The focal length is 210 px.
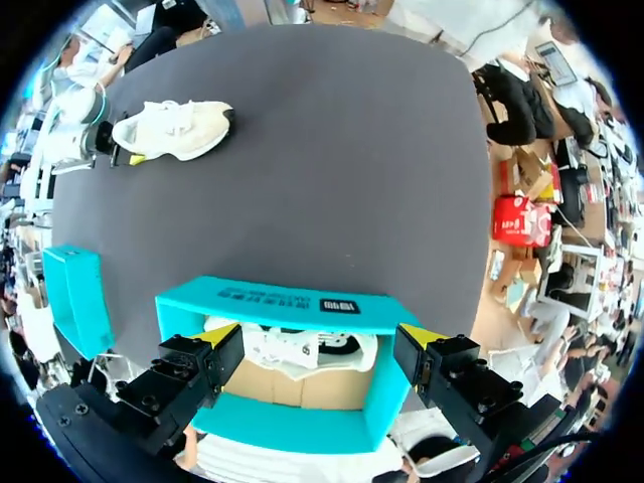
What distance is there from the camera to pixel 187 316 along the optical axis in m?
0.306

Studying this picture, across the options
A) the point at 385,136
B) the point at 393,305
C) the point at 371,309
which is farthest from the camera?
the point at 385,136

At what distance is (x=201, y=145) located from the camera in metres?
0.310

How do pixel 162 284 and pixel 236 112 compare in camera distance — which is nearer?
pixel 236 112

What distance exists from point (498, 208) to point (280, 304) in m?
1.507

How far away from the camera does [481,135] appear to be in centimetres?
34.3

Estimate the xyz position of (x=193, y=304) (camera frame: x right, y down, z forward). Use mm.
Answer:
(-163, 75, 233)

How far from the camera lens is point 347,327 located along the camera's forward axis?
234 millimetres

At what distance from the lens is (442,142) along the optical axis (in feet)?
1.138

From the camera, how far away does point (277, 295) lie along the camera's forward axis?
320 mm

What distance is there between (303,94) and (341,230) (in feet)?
0.918

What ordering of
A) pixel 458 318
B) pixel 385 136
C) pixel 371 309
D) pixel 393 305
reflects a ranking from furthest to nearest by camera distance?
pixel 458 318 → pixel 385 136 → pixel 393 305 → pixel 371 309

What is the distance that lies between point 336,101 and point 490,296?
62.97 inches

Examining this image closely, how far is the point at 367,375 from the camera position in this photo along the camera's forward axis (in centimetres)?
38.2

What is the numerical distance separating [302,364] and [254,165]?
0.337 metres

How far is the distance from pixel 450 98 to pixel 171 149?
608mm

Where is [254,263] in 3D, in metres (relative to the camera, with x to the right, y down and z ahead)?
(-0.117, 0.030, 0.364)

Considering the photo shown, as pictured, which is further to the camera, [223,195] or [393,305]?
[223,195]

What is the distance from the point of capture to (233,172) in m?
0.350

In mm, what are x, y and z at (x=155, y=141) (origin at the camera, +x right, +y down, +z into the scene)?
(-304, -194, 269)

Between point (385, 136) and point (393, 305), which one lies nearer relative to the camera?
point (393, 305)

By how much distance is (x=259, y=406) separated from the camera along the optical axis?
36.7cm

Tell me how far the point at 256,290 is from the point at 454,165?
44.7cm
